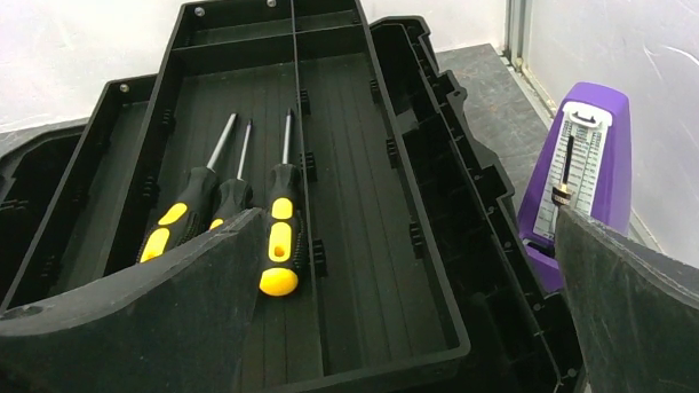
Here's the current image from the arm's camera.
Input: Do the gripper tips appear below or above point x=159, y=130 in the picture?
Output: below
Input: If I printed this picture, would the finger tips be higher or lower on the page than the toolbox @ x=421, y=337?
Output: higher
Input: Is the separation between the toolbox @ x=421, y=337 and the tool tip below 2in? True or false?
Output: false
